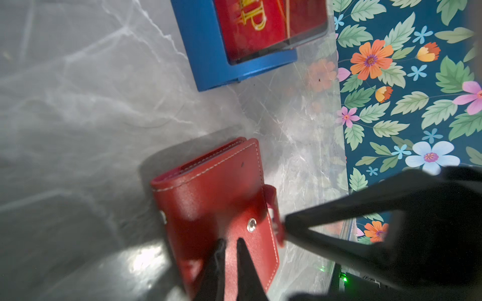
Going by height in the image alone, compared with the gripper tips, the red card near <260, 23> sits higher.
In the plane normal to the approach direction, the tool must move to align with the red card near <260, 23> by 0.6 inches to the right and 4.1 inches up.
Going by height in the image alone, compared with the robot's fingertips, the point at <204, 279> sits lower.
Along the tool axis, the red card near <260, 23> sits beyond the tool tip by 1.7 inches.
